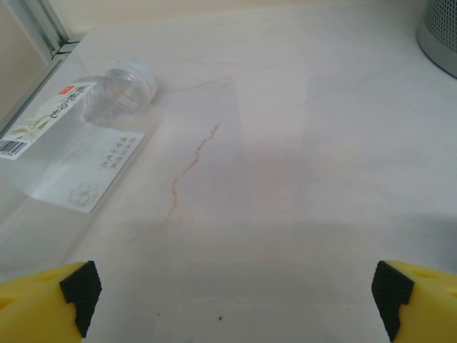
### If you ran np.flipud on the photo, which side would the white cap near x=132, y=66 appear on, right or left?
left

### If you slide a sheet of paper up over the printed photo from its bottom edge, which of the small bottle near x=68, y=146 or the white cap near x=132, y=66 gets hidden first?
the small bottle

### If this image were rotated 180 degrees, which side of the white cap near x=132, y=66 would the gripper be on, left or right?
left

